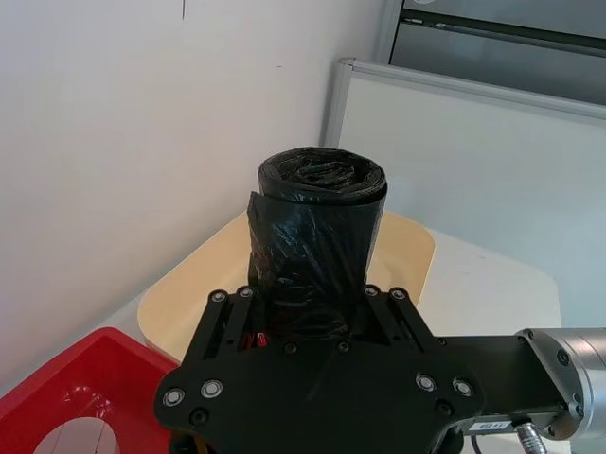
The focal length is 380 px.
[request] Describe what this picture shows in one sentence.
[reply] A black robotic gripper holds a roll of black plastic bags above a white table with a cream tray and a red container, beside a pale wall and a white panel.
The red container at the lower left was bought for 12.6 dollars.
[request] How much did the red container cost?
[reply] The red container cost 12.6 dollars.
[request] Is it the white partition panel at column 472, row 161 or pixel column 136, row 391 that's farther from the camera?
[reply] white partition panel at column 472, row 161
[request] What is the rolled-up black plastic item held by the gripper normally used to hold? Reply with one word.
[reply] Trash
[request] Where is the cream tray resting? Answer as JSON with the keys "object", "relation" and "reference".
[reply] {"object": "cream tray", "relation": "on", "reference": "white table"}
